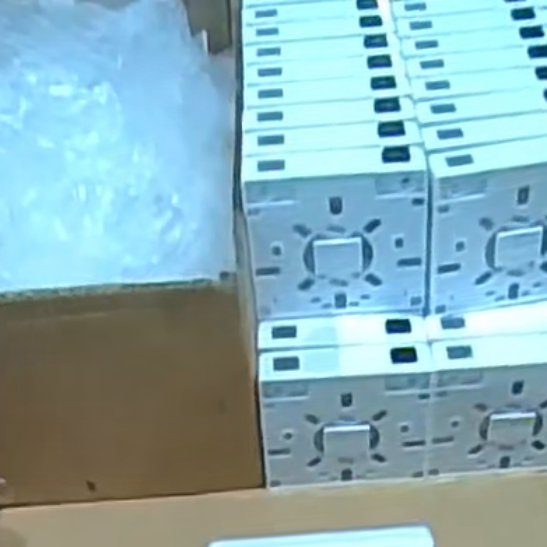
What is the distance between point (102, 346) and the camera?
1.508 feet

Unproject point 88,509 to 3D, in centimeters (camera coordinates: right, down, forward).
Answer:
(-9.8, 12.6, 52.5)

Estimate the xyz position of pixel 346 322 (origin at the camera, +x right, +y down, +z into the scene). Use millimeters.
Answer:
(37, 25, 504)

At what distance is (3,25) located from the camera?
609 mm

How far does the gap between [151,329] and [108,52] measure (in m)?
0.240

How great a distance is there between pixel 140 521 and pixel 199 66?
0.912 feet

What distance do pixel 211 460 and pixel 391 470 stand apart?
0.315 feet

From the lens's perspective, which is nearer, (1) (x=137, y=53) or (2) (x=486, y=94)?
(2) (x=486, y=94)

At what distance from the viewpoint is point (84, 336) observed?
0.454m

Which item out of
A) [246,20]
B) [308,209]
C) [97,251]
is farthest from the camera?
[246,20]

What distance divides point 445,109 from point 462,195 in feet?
0.181

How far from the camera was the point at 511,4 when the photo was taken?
0.562 meters

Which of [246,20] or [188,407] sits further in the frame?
[246,20]

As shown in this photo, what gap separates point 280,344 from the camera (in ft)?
1.641

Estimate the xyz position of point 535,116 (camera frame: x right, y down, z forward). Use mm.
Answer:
(129, -77, 482)

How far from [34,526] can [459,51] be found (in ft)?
1.110

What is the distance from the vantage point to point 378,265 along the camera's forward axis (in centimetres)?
48.9

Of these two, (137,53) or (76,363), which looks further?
(137,53)

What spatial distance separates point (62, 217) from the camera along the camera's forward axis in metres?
0.522

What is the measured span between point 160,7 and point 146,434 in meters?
0.264

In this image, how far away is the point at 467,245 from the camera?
0.479 m

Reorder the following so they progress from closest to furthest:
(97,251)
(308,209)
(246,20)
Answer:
(308,209), (97,251), (246,20)

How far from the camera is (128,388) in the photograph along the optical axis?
18.90 inches
